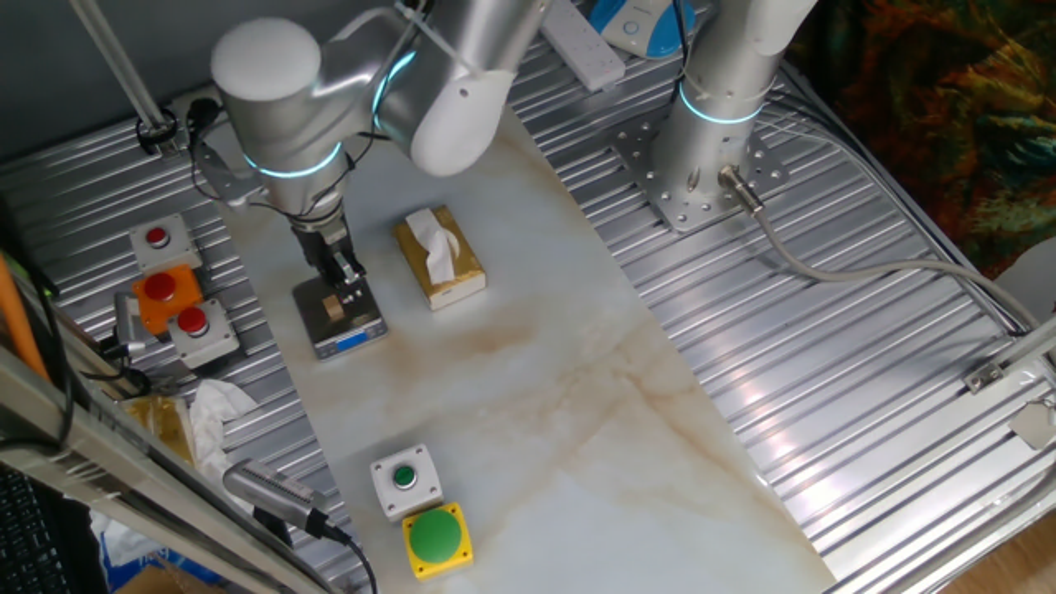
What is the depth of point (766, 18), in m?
0.900
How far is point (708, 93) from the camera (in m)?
1.046
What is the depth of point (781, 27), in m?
0.930
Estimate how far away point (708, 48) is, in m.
0.998
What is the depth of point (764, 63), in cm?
99.0
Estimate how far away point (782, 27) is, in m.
0.932
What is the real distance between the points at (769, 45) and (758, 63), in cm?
3.1
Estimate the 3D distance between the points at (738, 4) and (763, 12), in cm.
3.5
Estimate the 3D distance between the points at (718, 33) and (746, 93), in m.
0.100
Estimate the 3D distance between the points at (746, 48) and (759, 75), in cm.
6.0
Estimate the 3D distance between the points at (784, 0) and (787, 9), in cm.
2.1
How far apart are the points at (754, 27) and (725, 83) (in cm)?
10.8
